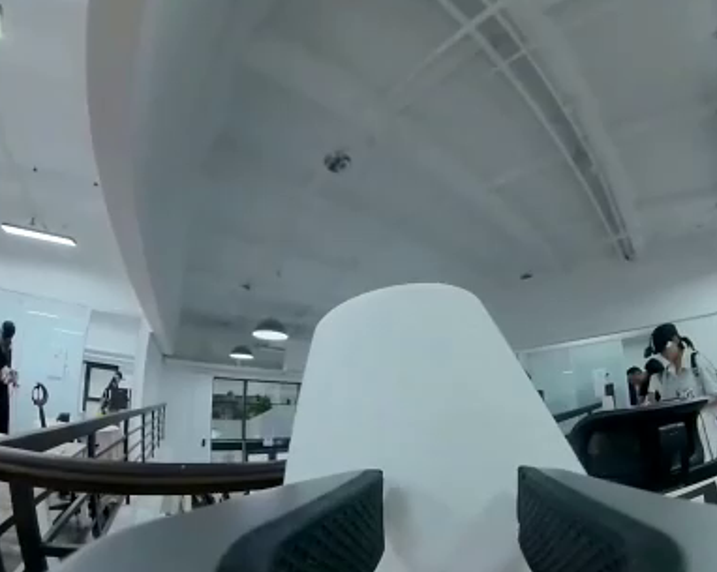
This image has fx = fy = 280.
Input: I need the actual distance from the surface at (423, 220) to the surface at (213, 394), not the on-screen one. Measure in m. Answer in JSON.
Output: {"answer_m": 6.43}
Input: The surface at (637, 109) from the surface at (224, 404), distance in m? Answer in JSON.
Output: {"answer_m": 9.13}
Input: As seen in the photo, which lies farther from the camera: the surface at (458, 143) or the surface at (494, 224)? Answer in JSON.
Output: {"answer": "surface at (494, 224)"}
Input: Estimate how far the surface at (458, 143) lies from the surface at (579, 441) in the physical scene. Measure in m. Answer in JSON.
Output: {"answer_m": 3.15}
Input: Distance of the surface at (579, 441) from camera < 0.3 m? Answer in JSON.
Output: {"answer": false}
